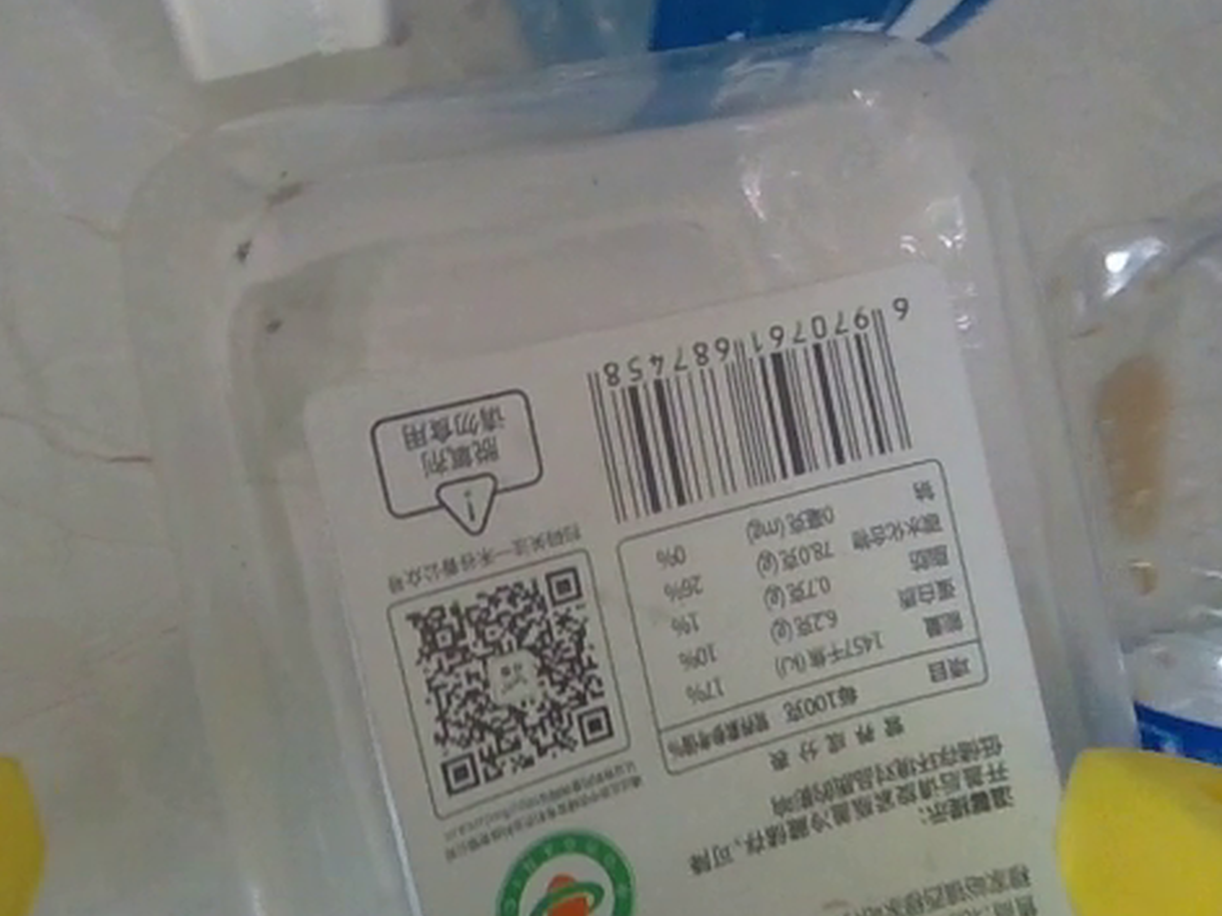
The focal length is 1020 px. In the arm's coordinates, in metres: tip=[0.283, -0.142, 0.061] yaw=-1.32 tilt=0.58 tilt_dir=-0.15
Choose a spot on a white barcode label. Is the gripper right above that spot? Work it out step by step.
White barcode label: at (631, 577)
Going straight down, the gripper lands at: (546, 809)
Error right in the image ≈ 0.005 m
Error up in the image ≈ 0.021 m
Image right, in the arm's axes = (cos(yaw), sin(yaw)) = (cos(-1.32), sin(-1.32)) = (0.248, -0.969)
Image up, in the arm's axes = (-sin(yaw), cos(yaw)) = (0.969, 0.248)
Move = error right × image right + error up × image up = 0.005 × (0.248, -0.969) + 0.021 × (0.969, 0.248) = (0.022, 0.000) m
Target = tip + move = (0.283, -0.142) + (0.022, 0.000) = (0.305, -0.142) m
Distance to move = √(0.022² + 0.000²) = 0.022 m
Lined up (within 0.02 m)? 0.022 ≥ 0.02, so no
